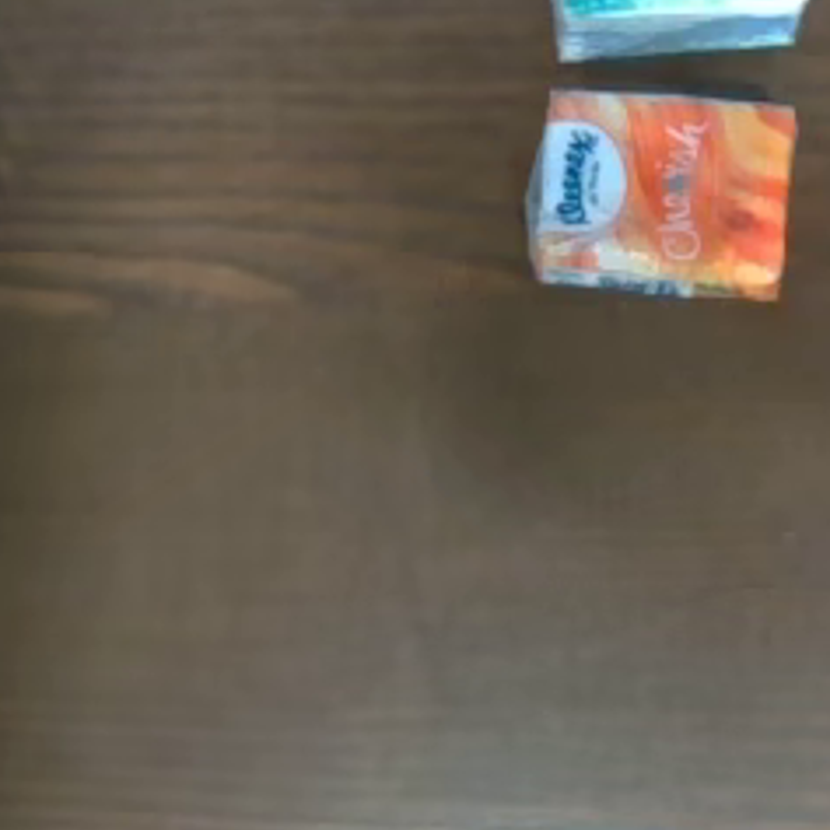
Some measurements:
The small orange packet located at (x=663, y=166) should sit in the middle of the final image. Trimming is not allowed, only adding canvas: which side, right or left?
Answer:
right
Suppose the arm on whichever side of the frame is closer handles the small orange packet located at (x=663, y=166). Is that the left-side arm?
Answer:
no
